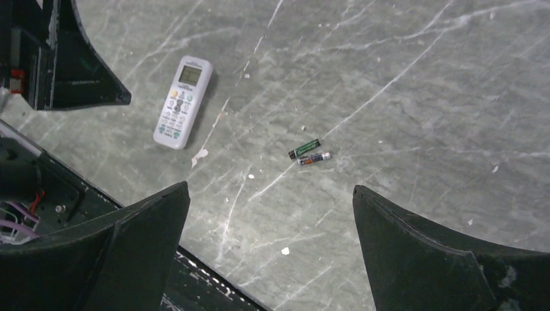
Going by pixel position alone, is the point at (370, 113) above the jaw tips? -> yes
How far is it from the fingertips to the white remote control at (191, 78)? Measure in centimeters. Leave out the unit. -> 30.0
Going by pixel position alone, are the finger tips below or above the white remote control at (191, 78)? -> below
